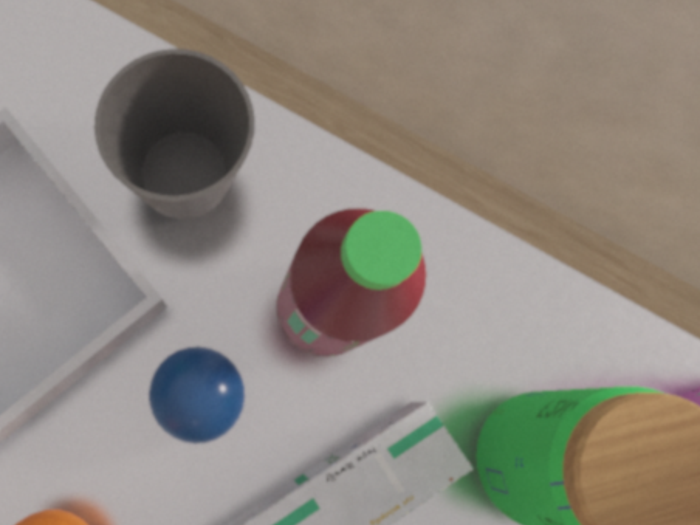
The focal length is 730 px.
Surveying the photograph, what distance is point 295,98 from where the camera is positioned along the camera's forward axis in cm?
124.3

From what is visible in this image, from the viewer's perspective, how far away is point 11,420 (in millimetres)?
392

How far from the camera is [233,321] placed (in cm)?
46.1

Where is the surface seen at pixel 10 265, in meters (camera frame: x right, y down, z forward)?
(-0.218, 0.002, 0.441)

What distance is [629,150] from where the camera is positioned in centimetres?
102.9

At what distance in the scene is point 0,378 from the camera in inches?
16.79

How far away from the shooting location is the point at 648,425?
14.02 inches

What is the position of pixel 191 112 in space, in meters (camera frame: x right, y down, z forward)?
(-0.100, -0.095, 0.453)

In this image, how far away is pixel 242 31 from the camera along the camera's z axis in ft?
4.03

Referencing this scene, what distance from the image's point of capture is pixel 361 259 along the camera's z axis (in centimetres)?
29.5

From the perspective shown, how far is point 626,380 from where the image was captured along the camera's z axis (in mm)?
495

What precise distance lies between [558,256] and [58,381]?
0.99 metres

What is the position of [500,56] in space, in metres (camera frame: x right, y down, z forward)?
(0.183, -0.258, 0.970)
